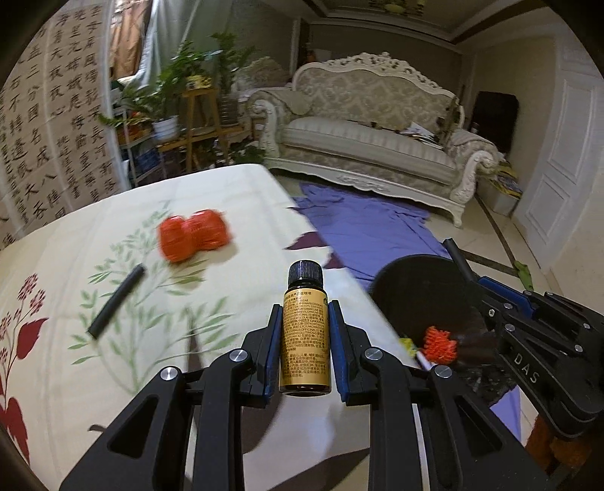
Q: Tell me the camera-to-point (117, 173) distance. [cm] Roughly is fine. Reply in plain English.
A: Roughly 83 centimeters from the viewpoint.
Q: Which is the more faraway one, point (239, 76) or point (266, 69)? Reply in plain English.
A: It would be point (266, 69).
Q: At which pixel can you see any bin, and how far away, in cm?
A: (415, 287), 37 centimeters
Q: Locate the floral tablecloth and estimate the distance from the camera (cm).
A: (227, 196), 32 centimeters
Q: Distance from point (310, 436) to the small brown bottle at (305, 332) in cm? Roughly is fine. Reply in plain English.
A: Estimated: 9 centimeters.
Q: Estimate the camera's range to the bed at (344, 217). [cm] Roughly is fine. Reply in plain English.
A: I can't answer that: there isn't a bed in the photo.
